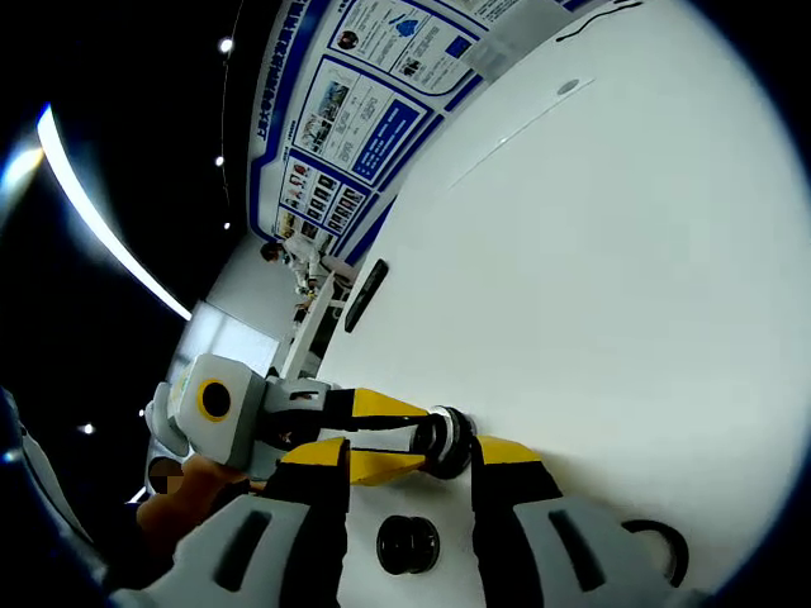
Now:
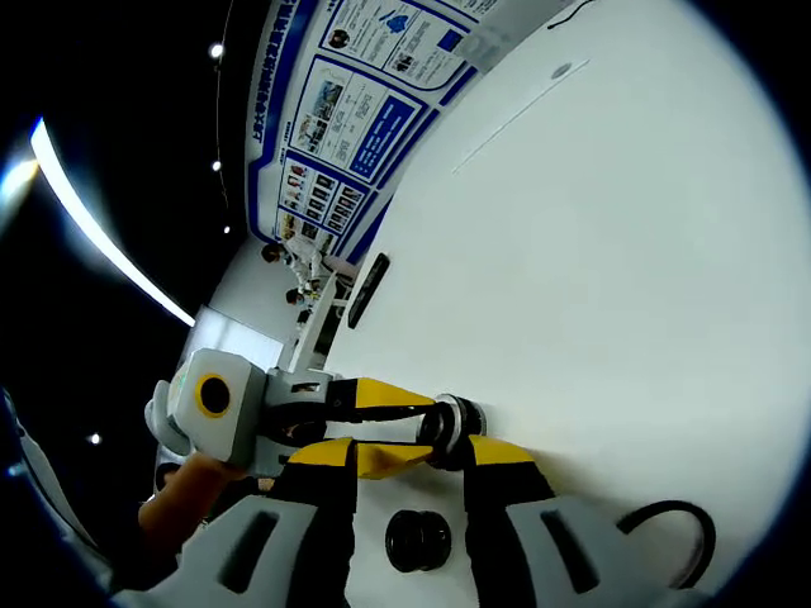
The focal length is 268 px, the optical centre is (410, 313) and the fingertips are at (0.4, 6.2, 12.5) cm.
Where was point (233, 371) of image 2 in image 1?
[234, 377]
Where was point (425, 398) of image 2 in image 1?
[419, 409]
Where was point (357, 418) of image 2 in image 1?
[353, 427]
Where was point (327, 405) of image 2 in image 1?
[324, 413]
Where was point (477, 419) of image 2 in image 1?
[468, 431]
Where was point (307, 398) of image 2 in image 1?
[305, 406]
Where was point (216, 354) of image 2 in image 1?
[217, 359]
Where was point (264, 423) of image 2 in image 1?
[262, 429]
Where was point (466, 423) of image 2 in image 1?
[458, 434]
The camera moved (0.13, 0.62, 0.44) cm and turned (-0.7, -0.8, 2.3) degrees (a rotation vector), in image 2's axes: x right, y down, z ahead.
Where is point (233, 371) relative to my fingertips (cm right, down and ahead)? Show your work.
In image 1: (234, 377)
Lens distortion: too large to triangulate
Depth by eye ≈ 13.6 cm
Right of the camera ≈ -10.9 cm
Down from the camera ≈ 3.6 cm
Offset = (right, down, depth) − fingertips = (-10.9, 3.6, 13.6) − (0.4, 6.2, 12.5) = (-11.3, -2.6, 1.1) cm
Would the fingertips close on that exact spot? no
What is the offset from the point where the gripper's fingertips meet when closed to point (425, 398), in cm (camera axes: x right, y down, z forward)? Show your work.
In image 1: (419, 409)
Lens distortion: small
With the camera's turn undone = (419, 409) rotated by (0.7, 0.8, -2.3) degrees = (426, 405)
Parallax in y = 405 − 398 = 7 px, too small to triangulate
Depth by eye ≈ 14.8 cm
Right of the camera = (x − centre x) × depth / focal length = (425 − 410) × 14.8 / 268 = 0.8 cm
Down from the camera = (y − centre y) × depth / focal length = (398 − 313) × 14.8 / 268 = 4.7 cm
Offset = (right, down, depth) − fingertips = (0.8, 4.7, 14.8) − (0.4, 6.2, 12.5) = (0.4, -1.5, 2.3) cm
Would the fingertips close on that exact spot? no
